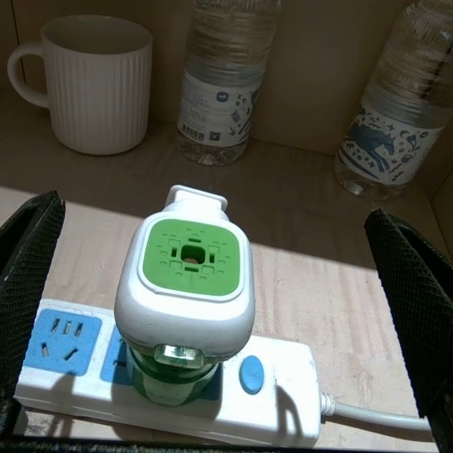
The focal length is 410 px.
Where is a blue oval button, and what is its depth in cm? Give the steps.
Position in the image: (251, 370)
Edge pixels: (251, 355), (251, 394)
Size in the image = 394 - 355 = 39 px
True size ≈ 1.9 cm
Distance = focal length · true size / size in the image = 410 · 1.9 / 39 = 20.0 cm
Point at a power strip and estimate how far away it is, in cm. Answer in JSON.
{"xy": [72, 379], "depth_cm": 19.5}
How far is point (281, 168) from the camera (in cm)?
39.4
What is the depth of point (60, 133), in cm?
36.9
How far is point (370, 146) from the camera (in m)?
0.343
